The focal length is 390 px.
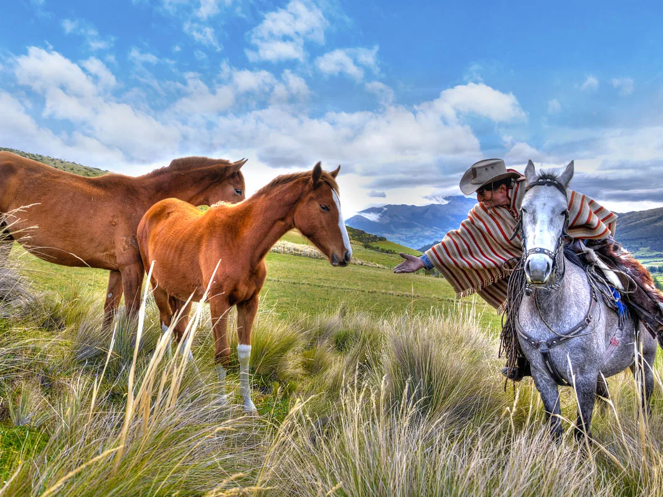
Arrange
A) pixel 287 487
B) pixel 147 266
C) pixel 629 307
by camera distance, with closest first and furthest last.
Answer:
pixel 287 487, pixel 629 307, pixel 147 266

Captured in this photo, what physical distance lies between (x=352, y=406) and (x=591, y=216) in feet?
9.76

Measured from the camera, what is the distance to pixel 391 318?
7.79 meters

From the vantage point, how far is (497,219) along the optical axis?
4393mm

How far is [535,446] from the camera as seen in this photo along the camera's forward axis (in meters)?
2.61

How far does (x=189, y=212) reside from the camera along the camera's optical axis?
5272 mm

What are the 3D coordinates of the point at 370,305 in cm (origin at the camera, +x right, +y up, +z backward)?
(96, -143, -971)

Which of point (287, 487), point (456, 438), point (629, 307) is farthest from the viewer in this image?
point (629, 307)

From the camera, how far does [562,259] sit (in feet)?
10.9

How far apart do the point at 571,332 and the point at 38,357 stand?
4807 mm

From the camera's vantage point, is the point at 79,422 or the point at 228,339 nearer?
the point at 79,422

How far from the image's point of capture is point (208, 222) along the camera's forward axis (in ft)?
15.1

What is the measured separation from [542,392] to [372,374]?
6.94 ft

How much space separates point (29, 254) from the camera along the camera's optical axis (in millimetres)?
6128

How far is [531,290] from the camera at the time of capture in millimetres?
3437

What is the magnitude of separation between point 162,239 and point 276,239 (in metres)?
1.73

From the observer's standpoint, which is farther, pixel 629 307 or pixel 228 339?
pixel 228 339

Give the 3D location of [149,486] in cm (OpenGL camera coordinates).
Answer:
(-92, -121, -194)

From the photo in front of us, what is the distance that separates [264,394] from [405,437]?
2680 mm

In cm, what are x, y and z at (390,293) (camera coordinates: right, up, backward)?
(161, -123, -1067)

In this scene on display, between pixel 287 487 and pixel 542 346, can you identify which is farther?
pixel 542 346

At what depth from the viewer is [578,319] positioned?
3.48m

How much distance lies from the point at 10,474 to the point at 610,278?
5.00 m
